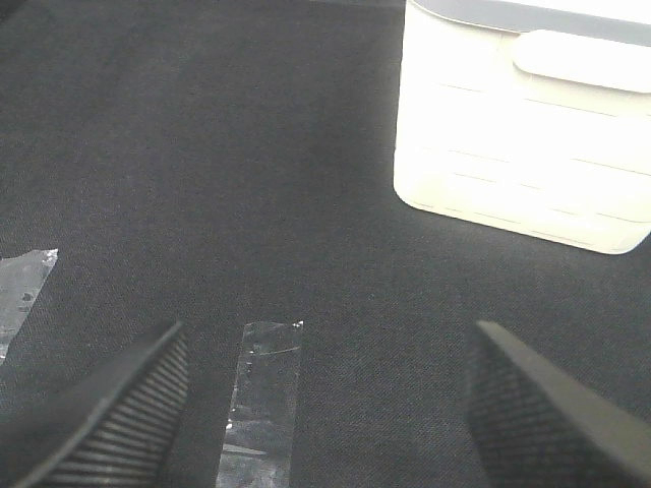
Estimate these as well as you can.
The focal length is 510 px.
camera to point (649, 220) distance pls
Measure in centimetres. Number only.
37.5
Need depth of point (336, 183) from the camera. Measure in centimetres. Number only.
47.2
point (121, 102) or point (547, 375) nearer to camera
point (547, 375)
